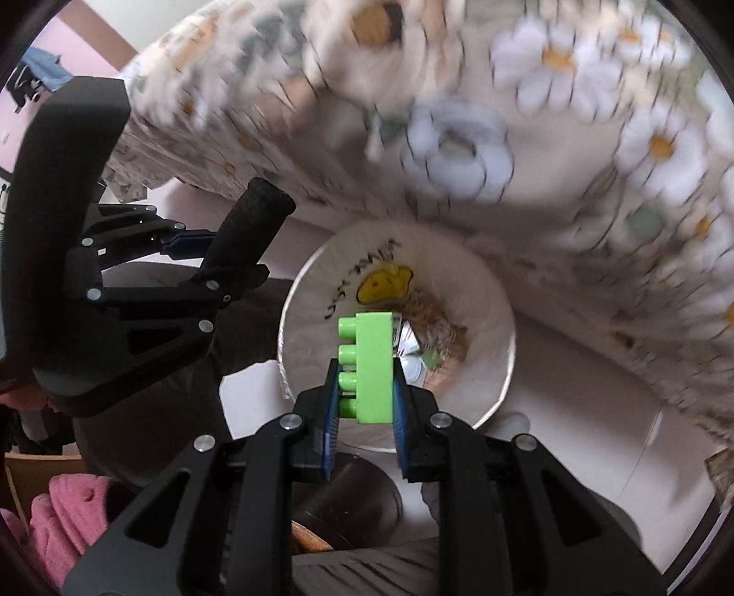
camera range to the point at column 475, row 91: 8 centimeters
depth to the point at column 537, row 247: 12 centimeters
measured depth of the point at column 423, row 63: 8 centimeters
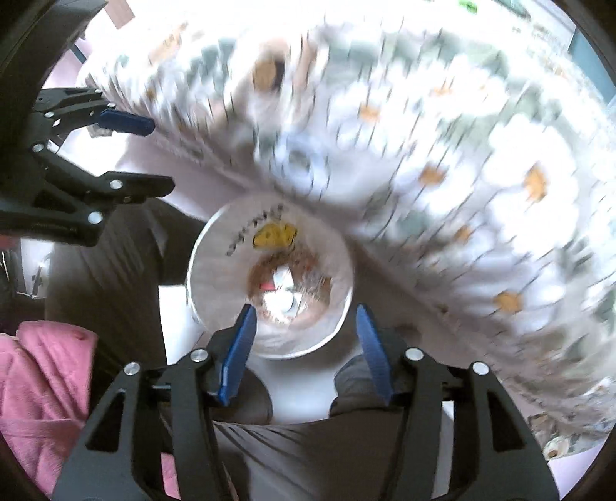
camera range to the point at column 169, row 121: 20 centimeters
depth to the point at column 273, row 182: 19 centimeters
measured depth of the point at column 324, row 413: 52 centimeters
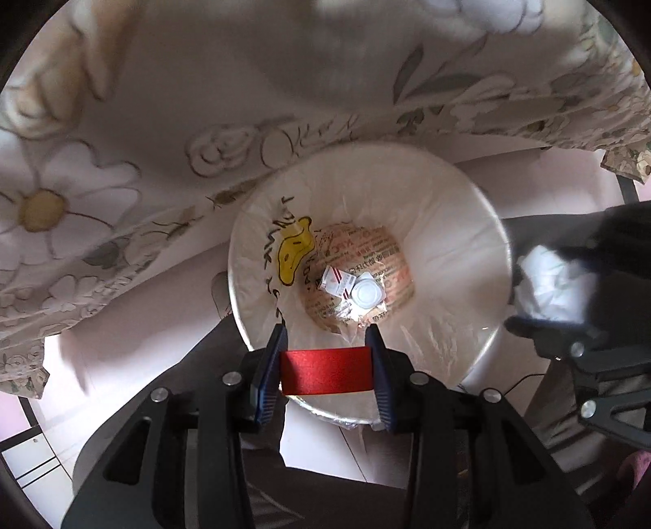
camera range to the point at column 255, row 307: 23 centimeters
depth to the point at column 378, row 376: 9 centimeters
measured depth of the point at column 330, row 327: 42 centimeters
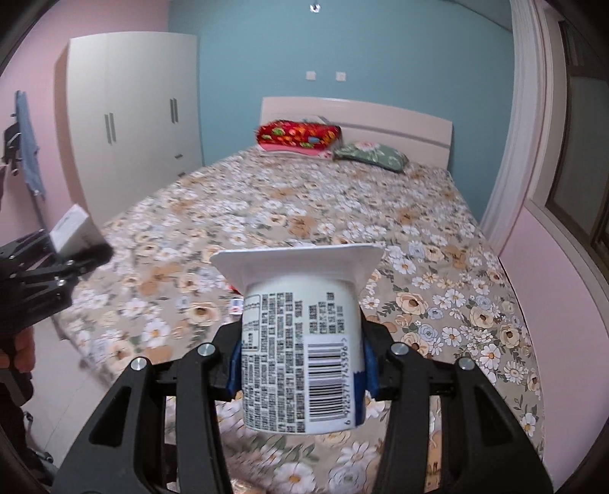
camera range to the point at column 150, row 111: 163 centimeters
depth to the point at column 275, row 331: 7 centimeters
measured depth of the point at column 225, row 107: 214 centimeters
